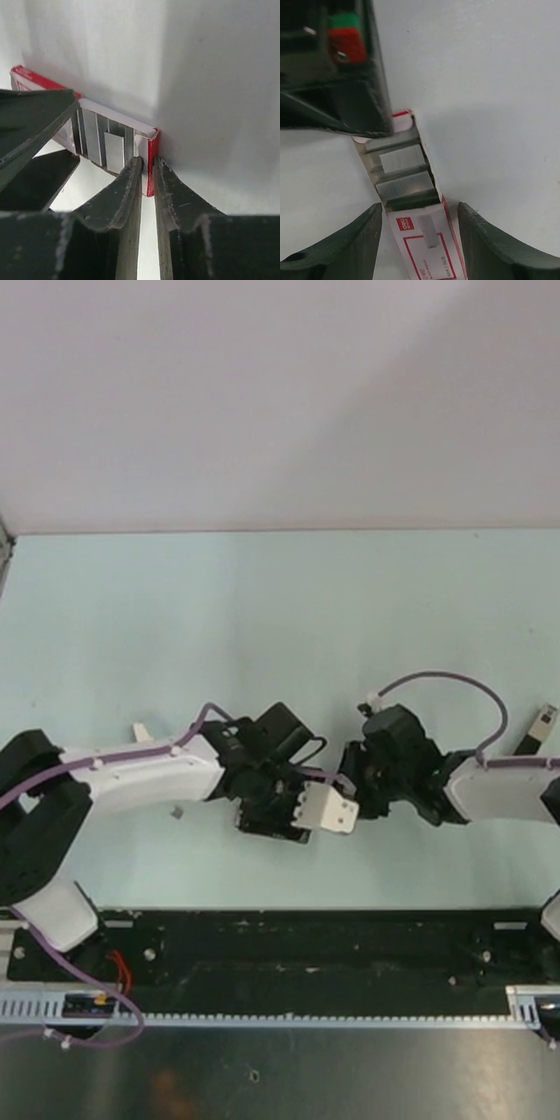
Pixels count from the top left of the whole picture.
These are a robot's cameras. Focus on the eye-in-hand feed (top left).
**am I lined up on the staples seen at (x=113, y=145) to within 0.008m
(yes/no)**
No

**Along the approach axis only, how far from the fingertips to the staples seen at (x=113, y=145)?**
Approx. 0.007m

